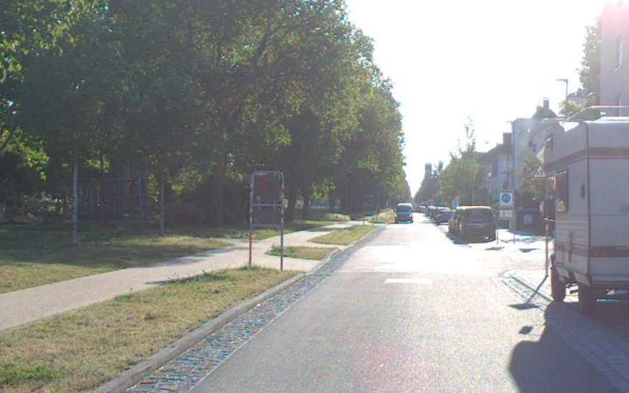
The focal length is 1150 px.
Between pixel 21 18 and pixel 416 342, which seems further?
pixel 21 18

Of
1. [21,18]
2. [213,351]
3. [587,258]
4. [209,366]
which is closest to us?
[209,366]

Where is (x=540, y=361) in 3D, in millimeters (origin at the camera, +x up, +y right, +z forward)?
(-1600, 2284, 11472)

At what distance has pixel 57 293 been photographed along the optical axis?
18288 mm

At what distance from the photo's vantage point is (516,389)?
978cm

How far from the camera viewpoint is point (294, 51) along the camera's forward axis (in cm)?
4704

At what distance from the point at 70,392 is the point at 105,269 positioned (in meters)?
15.3

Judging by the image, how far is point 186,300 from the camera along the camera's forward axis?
708 inches

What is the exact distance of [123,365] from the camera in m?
10.8

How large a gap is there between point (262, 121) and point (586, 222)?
3968 cm

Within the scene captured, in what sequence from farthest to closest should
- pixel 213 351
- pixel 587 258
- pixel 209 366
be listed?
pixel 587 258, pixel 213 351, pixel 209 366

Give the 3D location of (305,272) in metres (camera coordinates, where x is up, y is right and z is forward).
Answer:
(-1.74, -0.21, 27.82)

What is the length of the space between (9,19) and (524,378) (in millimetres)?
11792

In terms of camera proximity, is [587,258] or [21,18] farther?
[21,18]

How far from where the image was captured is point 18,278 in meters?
20.4

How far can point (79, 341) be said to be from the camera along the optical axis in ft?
40.9

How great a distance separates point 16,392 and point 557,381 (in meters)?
4.57

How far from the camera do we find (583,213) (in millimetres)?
15377

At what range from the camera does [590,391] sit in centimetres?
976

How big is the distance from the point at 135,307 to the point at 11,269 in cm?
600

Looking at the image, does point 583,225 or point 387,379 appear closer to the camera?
point 387,379

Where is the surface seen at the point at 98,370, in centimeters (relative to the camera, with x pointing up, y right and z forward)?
(-146, -188, 1041)

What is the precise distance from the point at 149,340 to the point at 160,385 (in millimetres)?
2512
